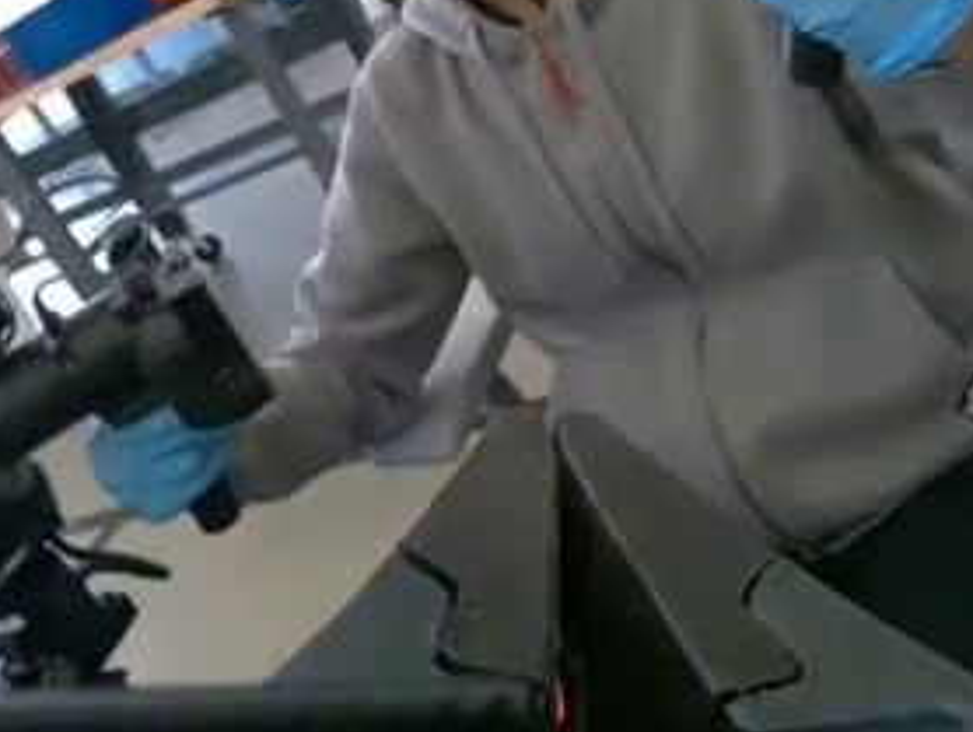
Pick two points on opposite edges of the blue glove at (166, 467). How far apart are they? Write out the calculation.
True size: about 7.4 cm
Edges: (88, 444), (216, 482)
Size in pixels = sqrt((216 - 88)^2 + (482 - 444)^2) = 134 px
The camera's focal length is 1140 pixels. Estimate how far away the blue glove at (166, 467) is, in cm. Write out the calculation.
Depth = focal length * true size / size in pixels = 1140 * 7.4 / 134 = 63.0 cm
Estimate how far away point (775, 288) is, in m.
0.714
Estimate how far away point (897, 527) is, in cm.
74.7
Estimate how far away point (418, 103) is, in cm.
72.9
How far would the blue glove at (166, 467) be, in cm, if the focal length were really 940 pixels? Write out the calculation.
Depth = focal length * true size / size in pixels = 940 * 7.4 / 134 = 51.9 cm
